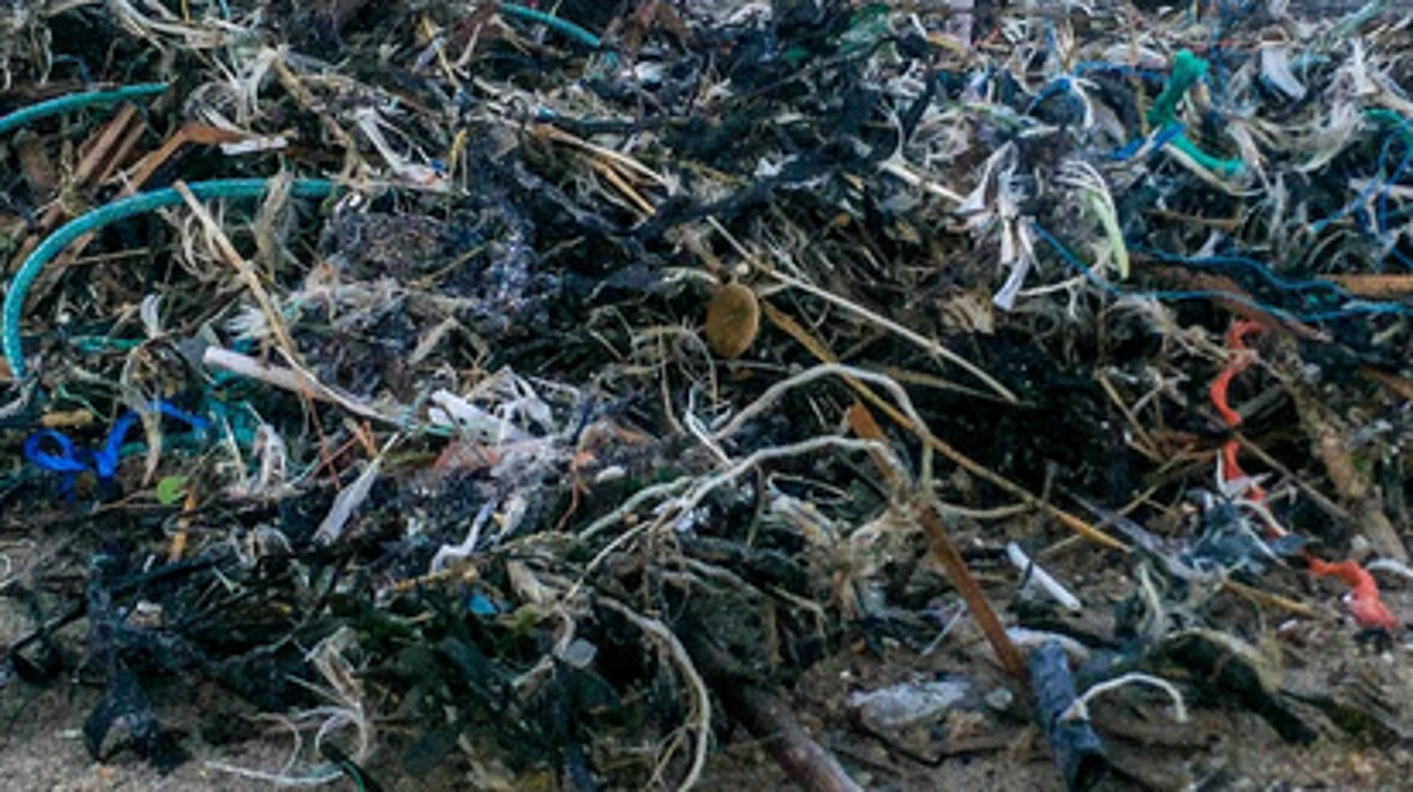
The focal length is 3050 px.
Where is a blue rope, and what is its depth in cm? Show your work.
Position in the image: (101, 457)
Opposite edges: (25, 461), (200, 416)
Size in pixels = sqrt((200 - 25)^2 + (461 - 416)^2) = 181 px
Real size: about 12.2 cm
Depth = focal length * real size / size in pixels = 3050 * 12.2 / 181 = 205.6 cm
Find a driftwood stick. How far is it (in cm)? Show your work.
Position in the image: (944, 550)
Opposite edges: (855, 402), (1027, 680)
Size in pixels = sqrt((1027 - 855)^2 + (680 - 402)^2) = 327 px
Real size: about 19.6 cm
Depth = focal length * real size / size in pixels = 3050 * 19.6 / 327 = 182.8 cm
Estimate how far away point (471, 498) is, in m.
1.89
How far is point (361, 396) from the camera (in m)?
2.04
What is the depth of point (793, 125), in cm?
225.9
